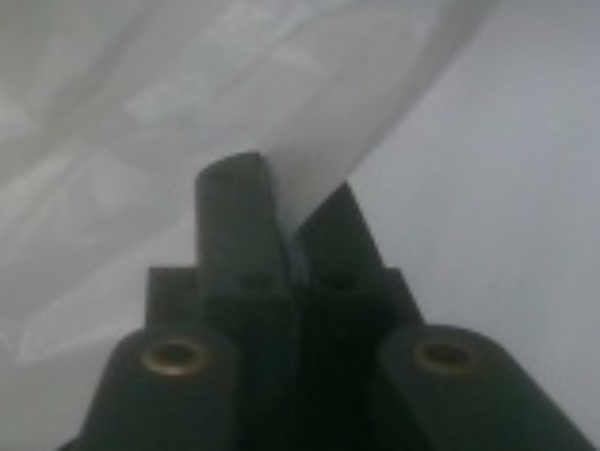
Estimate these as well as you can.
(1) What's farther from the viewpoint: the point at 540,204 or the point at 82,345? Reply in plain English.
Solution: Between the point at 540,204 and the point at 82,345, the object deeper in the scene is the point at 540,204.
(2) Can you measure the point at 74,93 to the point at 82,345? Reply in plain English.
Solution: The Euclidean distance from the point at 74,93 to the point at 82,345 measures 63 millimetres.
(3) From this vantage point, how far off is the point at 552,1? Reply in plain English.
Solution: Seen from the camera, the point at 552,1 lies at a depth of 255 millimetres.
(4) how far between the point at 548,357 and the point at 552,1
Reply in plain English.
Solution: The Euclidean distance from the point at 548,357 to the point at 552,1 measures 117 millimetres.
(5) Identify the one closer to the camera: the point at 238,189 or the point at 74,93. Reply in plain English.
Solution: Between the point at 74,93 and the point at 238,189, the nearer to the camera turns out to be the point at 238,189.
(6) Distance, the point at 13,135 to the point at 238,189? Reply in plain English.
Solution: The point at 13,135 and the point at 238,189 are 98 millimetres apart.
